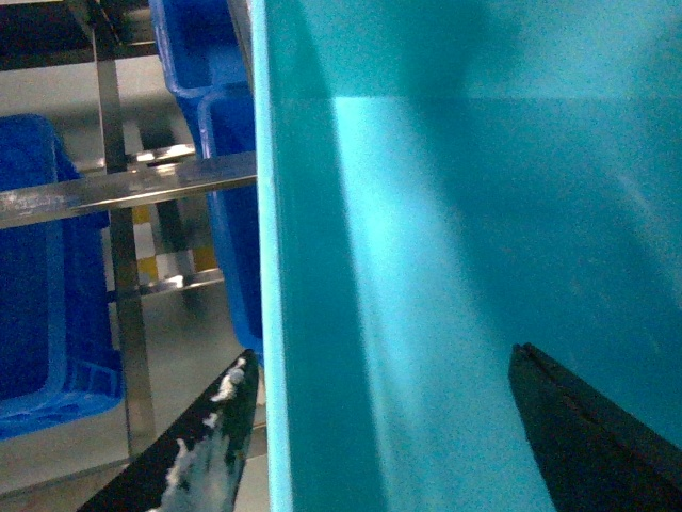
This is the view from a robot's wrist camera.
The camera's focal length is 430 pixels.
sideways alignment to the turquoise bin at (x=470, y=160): right: 6 centimeters
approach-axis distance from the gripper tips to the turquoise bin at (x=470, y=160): 15 centimeters
